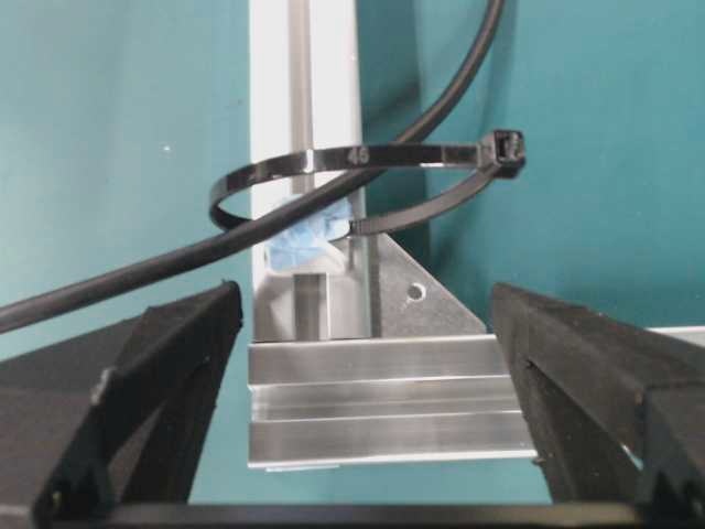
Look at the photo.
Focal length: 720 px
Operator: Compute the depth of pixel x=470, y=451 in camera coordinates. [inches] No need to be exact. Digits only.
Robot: 7
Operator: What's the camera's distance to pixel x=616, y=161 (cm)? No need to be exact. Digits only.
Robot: 22
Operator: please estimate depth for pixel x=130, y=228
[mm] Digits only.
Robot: 214
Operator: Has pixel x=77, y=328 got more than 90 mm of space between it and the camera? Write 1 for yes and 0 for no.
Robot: 1
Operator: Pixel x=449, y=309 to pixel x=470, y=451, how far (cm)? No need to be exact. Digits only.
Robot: 4
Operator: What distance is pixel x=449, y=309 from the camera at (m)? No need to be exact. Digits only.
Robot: 0.18
